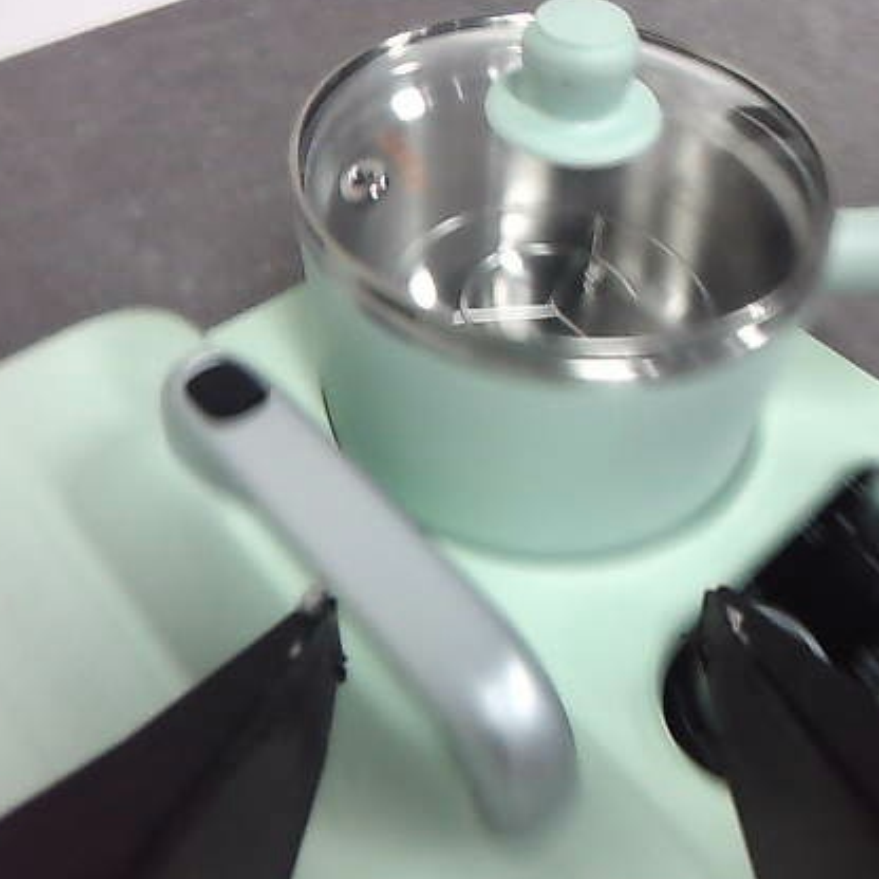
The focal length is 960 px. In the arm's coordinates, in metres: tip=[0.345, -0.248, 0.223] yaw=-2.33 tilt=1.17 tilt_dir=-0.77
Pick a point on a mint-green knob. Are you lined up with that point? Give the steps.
Mint-green knob: pixel (575, 106)
Going straight down, the gripper lands at: (518, 875)
Error right in the picture ≈ 0.015 m
Error up in the picture ≈ 0.160 m
Picture right, in the arm's axes = (cos(yaw), sin(yaw)) = (cos(-2.33), sin(-2.33)) = (-0.688, -0.725)
Picture up, in the arm's axes = (-sin(yaw), cos(yaw)) = (0.725, -0.688)
Move = error right × picture right + error up × picture up = 0.015 × (-0.688, -0.725) + 0.160 × (0.725, -0.688) = (0.106, -0.121) m
Target = tip + move = (0.345, -0.248) + (0.106, -0.121) = (0.451, -0.369) m
Distance to move = √(0.106² + (-0.121)²) = 0.161 m
Lined up (within 0.02 m)? 0.161 ≥ 0.02, so no
